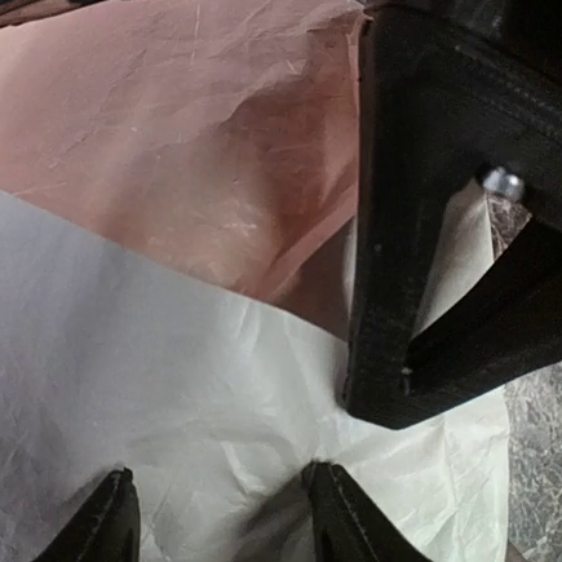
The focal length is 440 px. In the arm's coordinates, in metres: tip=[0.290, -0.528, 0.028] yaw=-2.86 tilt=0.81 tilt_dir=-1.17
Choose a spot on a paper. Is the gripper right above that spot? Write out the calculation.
Paper: at (4, 355)
Spot straight below the gripper: (228, 486)
Gap right in the image ≈ -0.067 m
Gap up in the image ≈ 0.033 m
Image right, in the arm's axes = (cos(yaw), sin(yaw)) = (cos(-2.86), sin(-2.86)) = (-0.961, -0.278)
Image up, in the arm's axes = (-sin(yaw), cos(yaw)) = (0.278, -0.961)
Move = gap right × image right + gap up × image up = -0.067 × (-0.961, -0.278) + 0.033 × (0.278, -0.961) = (0.074, -0.013) m
New position = tip + move = (0.290, -0.528) + (0.074, -0.013) = (0.364, -0.541) m
Length of the move = √(0.074² + (-0.013)²) = 0.075 m
Lined up (within 0.02 m)? 0.075 ≥ 0.02, so no
